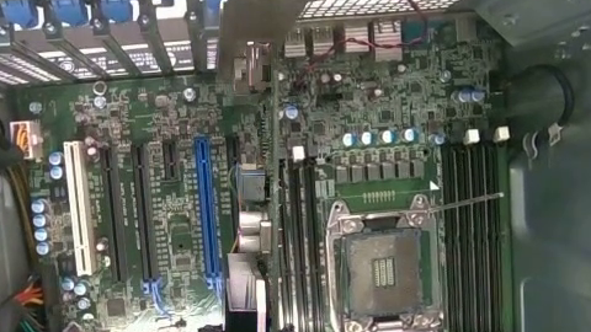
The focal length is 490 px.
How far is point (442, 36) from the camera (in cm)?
31.5
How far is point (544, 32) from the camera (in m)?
0.246
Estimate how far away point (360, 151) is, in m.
0.322
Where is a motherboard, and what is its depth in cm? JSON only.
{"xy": [358, 175], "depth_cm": 31.9}
